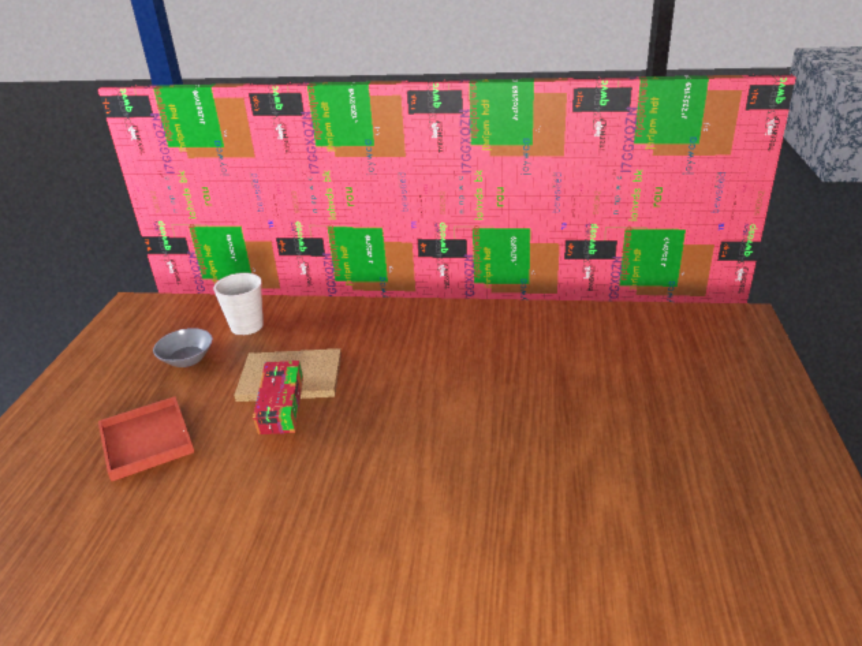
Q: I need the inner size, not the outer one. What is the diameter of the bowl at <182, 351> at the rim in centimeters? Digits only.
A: 8
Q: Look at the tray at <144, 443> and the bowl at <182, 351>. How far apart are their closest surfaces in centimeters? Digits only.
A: 7
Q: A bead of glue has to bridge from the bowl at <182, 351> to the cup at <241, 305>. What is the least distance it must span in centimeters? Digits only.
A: 4
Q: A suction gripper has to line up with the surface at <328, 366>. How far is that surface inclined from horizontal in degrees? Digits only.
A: 0
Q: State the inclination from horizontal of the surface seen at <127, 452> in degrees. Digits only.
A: 0
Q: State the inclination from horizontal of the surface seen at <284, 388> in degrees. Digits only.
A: 9
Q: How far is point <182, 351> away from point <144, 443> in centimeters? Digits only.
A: 21
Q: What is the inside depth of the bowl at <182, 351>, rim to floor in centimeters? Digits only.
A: 2
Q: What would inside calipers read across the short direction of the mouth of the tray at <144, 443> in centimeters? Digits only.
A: 9
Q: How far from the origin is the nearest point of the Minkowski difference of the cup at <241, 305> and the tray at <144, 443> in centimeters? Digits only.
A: 17
